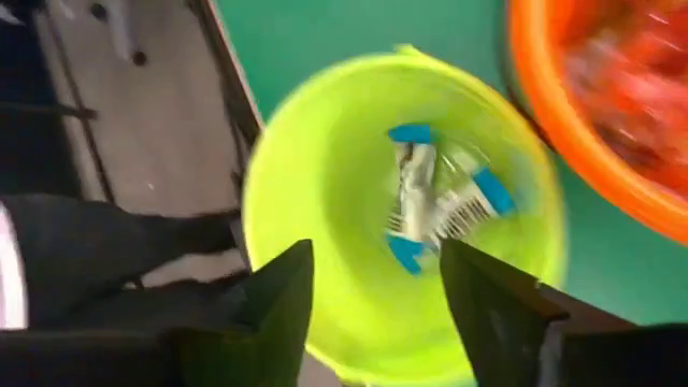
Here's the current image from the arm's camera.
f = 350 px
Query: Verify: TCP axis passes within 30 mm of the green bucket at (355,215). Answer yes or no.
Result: no
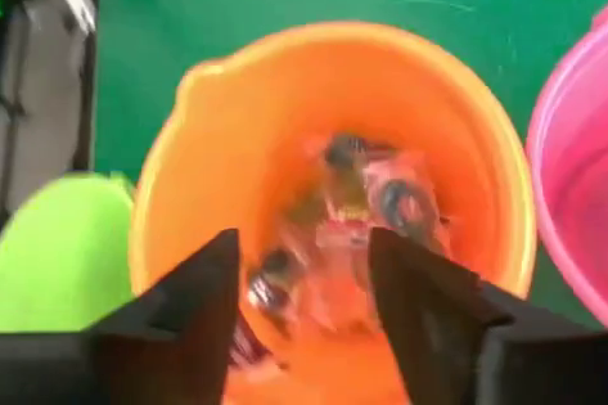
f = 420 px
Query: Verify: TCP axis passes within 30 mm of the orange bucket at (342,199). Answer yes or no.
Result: no
